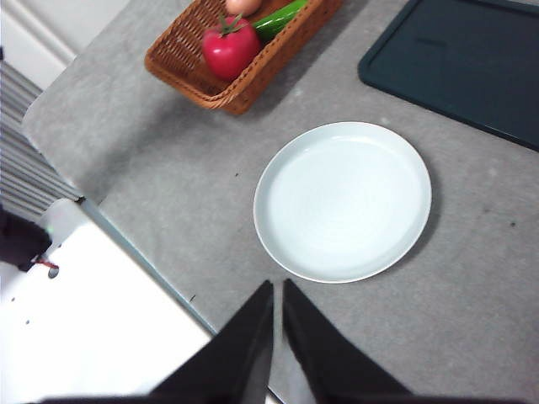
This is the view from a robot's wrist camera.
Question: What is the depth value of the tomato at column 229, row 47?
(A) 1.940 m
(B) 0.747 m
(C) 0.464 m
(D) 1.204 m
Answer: C

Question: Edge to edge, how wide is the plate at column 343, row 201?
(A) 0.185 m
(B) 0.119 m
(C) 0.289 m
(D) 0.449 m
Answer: A

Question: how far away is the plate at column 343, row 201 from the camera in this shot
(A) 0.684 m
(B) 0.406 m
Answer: B

